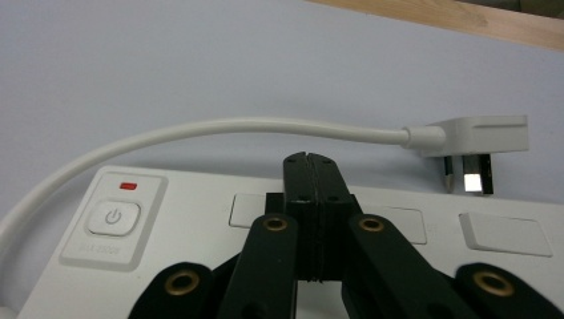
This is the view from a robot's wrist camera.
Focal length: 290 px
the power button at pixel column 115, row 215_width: 0.018 metres.
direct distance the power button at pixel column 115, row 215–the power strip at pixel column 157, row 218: 0.016 metres.
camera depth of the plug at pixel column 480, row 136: 0.123 metres.
